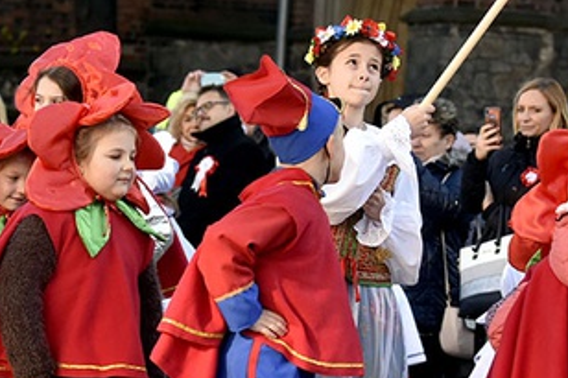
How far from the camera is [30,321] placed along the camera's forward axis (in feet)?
24.2

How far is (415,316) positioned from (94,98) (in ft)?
16.1

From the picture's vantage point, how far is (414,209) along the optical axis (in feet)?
26.6

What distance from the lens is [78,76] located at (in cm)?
798

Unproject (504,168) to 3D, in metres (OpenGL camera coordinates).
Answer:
(1.05, 0.10, -11.60)

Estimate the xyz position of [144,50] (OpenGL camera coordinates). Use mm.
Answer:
(-1690, 1680, -29355)

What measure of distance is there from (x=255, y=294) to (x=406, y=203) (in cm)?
106

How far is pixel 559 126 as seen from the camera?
1049 centimetres

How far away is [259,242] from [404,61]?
1794 centimetres

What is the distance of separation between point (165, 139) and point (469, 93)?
354 inches

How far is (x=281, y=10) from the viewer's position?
93.6ft

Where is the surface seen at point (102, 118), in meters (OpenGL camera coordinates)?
(-0.56, 0.22, -7.50)

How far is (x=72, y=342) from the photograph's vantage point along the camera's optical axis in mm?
7474

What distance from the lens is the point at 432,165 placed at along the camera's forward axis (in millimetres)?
12562

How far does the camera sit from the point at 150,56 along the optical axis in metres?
29.3

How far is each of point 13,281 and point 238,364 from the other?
2.48ft

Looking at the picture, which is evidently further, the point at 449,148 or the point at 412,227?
the point at 449,148

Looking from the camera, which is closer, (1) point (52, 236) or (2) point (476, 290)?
(1) point (52, 236)

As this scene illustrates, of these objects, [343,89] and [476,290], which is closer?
[343,89]

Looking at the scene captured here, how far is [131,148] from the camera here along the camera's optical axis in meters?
7.60

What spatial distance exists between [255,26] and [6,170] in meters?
21.1
